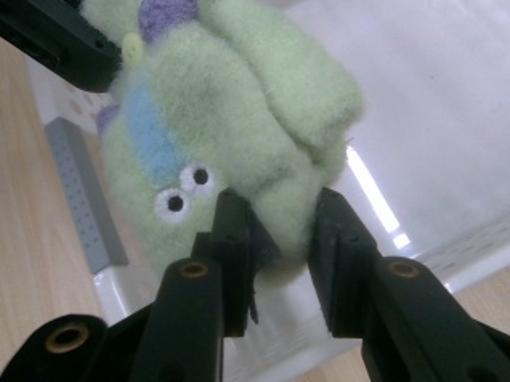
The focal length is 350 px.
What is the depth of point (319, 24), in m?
0.25
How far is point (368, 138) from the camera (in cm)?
22.0
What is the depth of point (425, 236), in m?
0.20
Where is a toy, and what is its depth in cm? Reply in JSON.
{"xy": [234, 113], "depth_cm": 8.3}
